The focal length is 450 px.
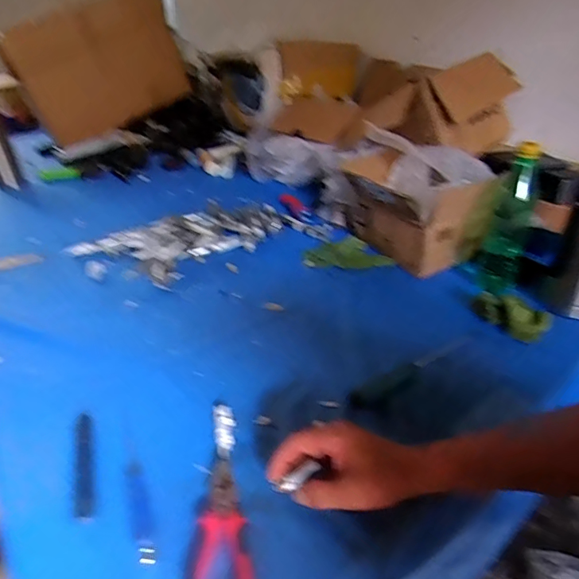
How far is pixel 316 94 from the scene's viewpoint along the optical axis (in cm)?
119.5

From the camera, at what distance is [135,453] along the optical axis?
0.504 m

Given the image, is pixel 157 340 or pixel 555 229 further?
pixel 555 229

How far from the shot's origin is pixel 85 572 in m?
0.399

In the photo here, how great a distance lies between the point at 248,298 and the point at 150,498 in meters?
0.360

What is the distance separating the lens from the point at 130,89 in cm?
142.4

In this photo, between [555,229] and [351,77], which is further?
[351,77]

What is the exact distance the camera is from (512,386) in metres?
0.566

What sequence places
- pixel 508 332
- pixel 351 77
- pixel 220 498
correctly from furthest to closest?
1. pixel 351 77
2. pixel 508 332
3. pixel 220 498

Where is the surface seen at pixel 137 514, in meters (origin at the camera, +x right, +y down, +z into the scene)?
(-0.149, 0.221, 0.437)

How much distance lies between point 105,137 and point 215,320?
97.6cm

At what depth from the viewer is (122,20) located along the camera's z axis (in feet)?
4.333

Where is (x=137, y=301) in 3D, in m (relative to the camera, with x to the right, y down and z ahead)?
(-0.257, 0.021, 0.752)

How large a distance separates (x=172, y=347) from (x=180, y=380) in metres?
0.073

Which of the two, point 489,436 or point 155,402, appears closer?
point 489,436

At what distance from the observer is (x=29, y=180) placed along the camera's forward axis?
4.068ft

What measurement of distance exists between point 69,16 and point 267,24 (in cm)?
68.3

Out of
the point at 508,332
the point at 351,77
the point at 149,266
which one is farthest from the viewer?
the point at 351,77

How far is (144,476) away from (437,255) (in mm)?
550

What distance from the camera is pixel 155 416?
555 millimetres

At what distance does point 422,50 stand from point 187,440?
4.343ft

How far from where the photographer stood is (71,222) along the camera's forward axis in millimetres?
1014

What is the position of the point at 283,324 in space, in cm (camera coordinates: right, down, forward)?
(-0.9, 5.4, 68.5)
